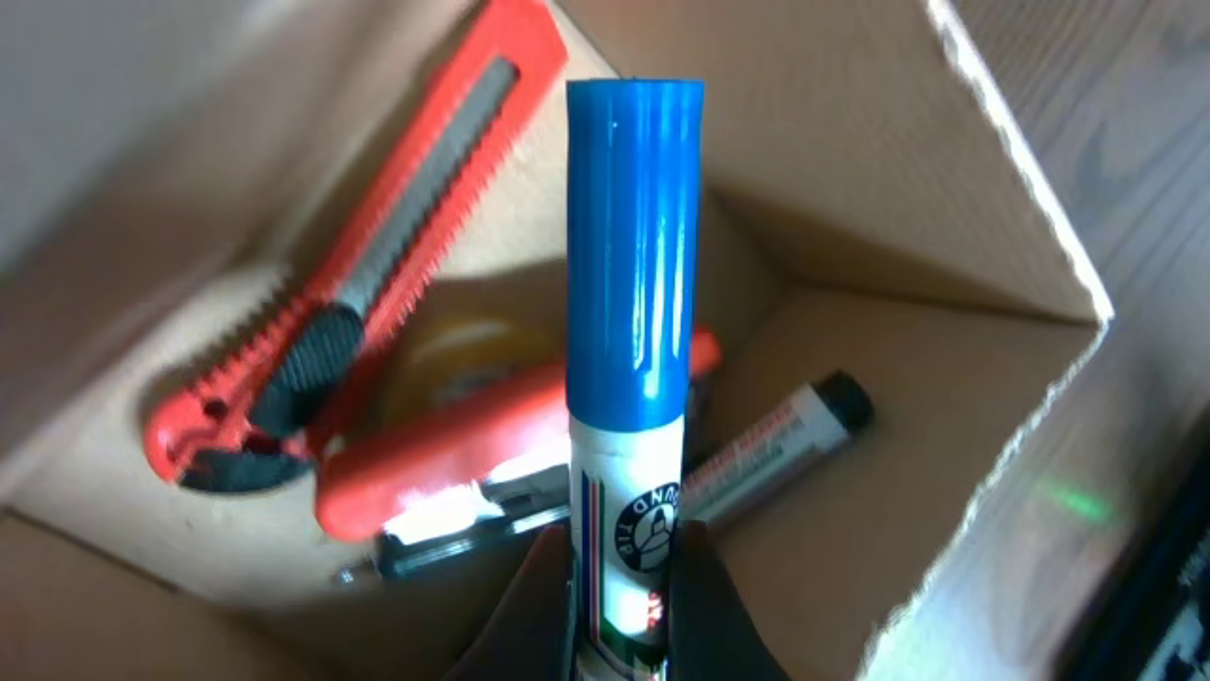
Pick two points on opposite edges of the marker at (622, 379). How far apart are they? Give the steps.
Real span ≈ 1.4 cm
Endpoints: (568, 379), (687, 379)
Apparent span = 687 - 568 = 119 px
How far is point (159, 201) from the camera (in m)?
0.14
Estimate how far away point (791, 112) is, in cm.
13.4
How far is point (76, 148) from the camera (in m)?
0.14
